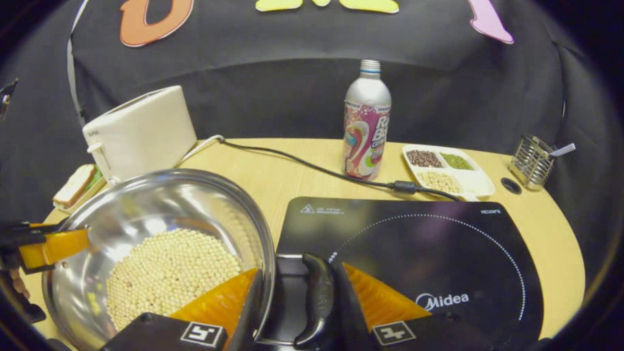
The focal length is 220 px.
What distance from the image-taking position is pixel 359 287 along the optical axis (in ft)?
0.36

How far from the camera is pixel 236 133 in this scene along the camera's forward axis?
58.7 centimetres

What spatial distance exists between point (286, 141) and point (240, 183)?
0.17m

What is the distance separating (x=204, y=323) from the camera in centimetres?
6.1

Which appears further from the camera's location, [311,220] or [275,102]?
[275,102]

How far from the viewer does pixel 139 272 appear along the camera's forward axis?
0.16m

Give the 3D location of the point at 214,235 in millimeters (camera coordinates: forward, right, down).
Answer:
(208, -103, 72)

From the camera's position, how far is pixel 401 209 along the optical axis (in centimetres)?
21.1

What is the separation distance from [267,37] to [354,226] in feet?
1.73

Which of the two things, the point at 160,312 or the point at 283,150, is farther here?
the point at 283,150

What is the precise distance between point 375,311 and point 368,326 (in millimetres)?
13

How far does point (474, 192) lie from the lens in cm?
28.5

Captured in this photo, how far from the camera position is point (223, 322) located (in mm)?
71

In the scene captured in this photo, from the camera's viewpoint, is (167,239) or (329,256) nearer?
(329,256)

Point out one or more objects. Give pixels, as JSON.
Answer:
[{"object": "flat black glass induction cooktop", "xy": [438, 257]}]

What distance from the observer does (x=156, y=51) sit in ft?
1.32

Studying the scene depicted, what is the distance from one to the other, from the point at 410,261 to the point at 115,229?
1.084 ft

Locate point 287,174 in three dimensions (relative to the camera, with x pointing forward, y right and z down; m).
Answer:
(0.357, -0.040, -0.003)
